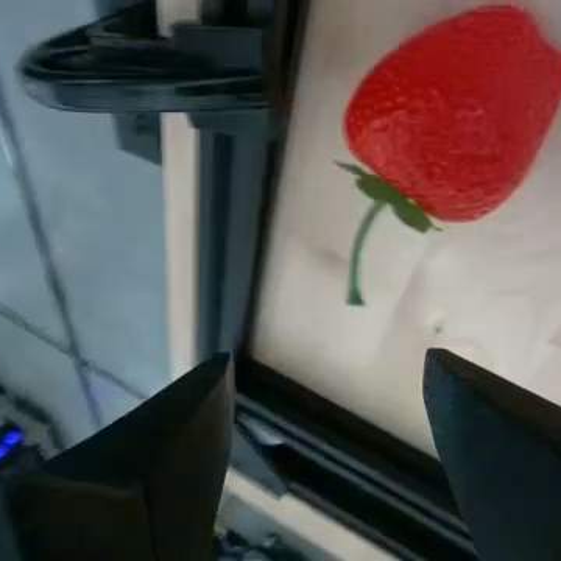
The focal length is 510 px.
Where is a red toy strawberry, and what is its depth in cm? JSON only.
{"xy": [458, 108], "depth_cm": 9.3}
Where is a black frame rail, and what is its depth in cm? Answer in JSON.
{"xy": [220, 234], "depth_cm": 17.1}
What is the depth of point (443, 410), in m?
0.09
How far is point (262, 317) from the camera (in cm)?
21.5
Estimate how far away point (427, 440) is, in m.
0.21
